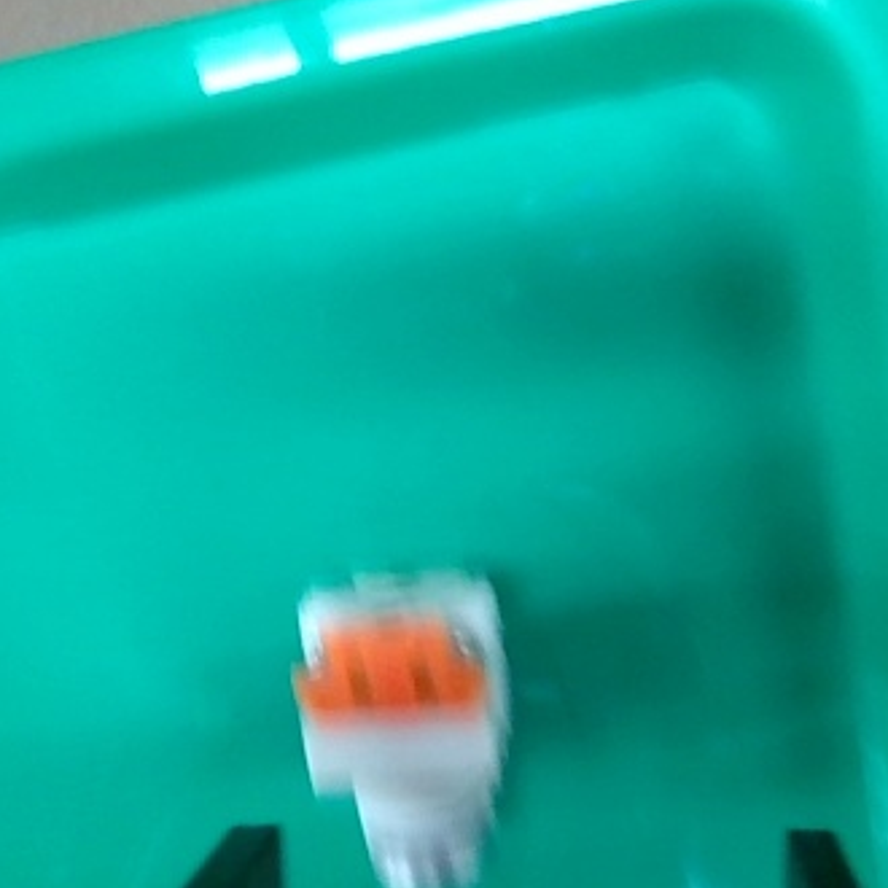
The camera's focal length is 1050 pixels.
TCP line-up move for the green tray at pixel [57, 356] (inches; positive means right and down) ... (-4, -3)
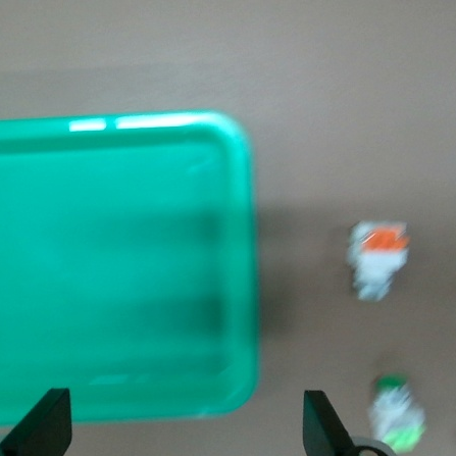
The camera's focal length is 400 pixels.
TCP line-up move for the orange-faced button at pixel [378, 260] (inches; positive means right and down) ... (+6, -1)
